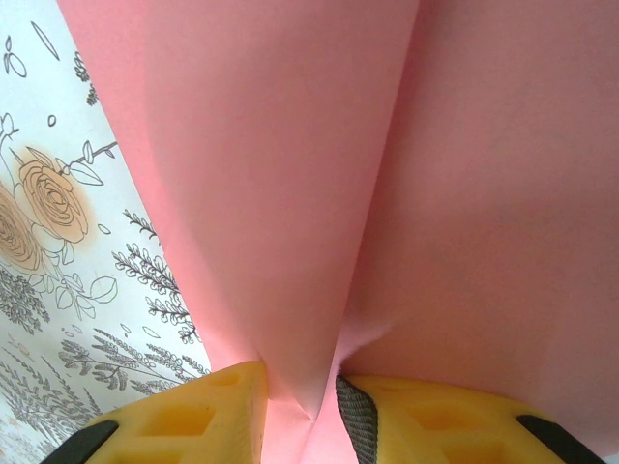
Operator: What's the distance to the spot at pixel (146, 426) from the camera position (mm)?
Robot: roughly 61 mm
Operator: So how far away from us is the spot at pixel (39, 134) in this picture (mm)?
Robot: roughly 97 mm
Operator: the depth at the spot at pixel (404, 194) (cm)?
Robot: roughly 6.2 cm
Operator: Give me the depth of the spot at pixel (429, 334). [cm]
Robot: roughly 7.3 cm
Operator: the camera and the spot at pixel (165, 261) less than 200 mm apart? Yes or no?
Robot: yes
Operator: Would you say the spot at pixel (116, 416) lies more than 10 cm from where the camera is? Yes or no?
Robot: no
